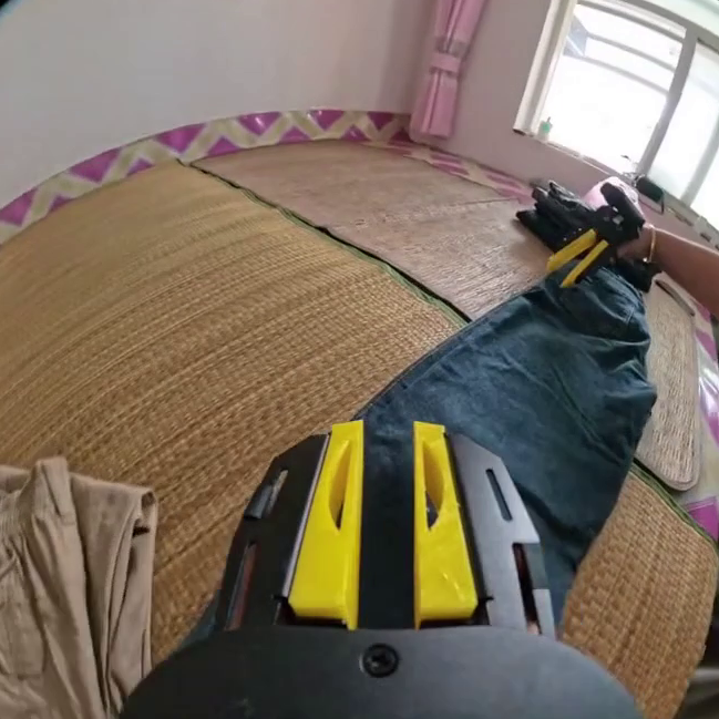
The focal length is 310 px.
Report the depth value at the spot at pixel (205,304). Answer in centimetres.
About 56.5 centimetres.
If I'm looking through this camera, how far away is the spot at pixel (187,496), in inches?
About 12.3 inches.
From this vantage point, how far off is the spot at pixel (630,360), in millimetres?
About 537 millimetres.
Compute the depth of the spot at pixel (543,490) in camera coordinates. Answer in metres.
About 0.338 metres.
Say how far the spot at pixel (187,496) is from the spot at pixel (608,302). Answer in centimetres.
About 100.3 centimetres.
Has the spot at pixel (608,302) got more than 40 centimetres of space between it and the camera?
Yes.
